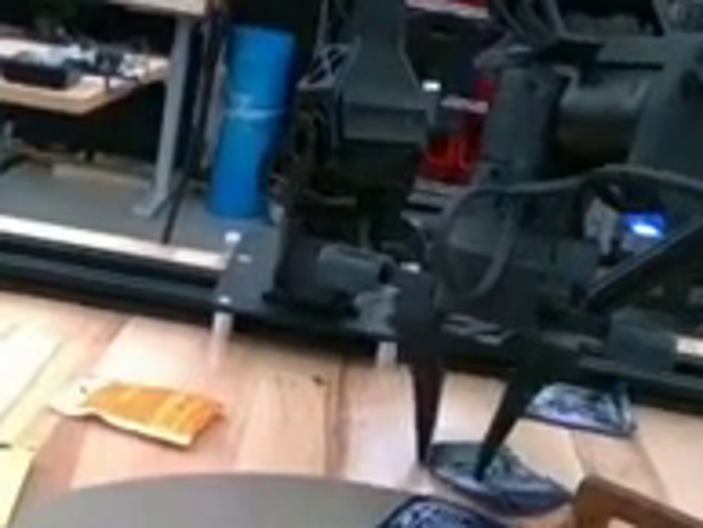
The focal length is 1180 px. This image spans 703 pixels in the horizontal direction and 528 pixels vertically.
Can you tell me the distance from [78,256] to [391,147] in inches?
9.35

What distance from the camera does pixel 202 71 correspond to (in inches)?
144.06

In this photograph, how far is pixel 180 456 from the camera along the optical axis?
573mm

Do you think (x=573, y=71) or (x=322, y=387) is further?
(x=322, y=387)

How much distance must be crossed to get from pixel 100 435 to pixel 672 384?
0.390 meters

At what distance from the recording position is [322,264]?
76.4 cm

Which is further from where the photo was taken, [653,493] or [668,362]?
[653,493]

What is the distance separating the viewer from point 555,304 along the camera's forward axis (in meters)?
0.563

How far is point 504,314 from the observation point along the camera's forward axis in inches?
21.43

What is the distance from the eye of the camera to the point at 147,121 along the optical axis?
3.762 meters

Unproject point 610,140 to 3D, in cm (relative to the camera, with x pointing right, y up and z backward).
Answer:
(11.3, 5.3, -53.9)

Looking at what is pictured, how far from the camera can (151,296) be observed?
0.774 metres

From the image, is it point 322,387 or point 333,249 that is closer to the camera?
point 322,387

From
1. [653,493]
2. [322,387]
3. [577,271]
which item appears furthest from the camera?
[322,387]

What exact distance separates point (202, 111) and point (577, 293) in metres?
3.149

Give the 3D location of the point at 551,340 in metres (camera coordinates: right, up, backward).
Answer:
(0.095, -0.038, -0.572)

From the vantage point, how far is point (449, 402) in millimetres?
718

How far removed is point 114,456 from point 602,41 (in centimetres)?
29.9

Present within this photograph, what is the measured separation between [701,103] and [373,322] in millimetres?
292

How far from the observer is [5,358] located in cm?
65.0

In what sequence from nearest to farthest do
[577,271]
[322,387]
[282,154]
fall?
1. [577,271]
2. [322,387]
3. [282,154]

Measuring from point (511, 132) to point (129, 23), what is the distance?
3296mm

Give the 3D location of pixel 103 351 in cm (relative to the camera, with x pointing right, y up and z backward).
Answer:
(-14.8, -5.2, -69.2)
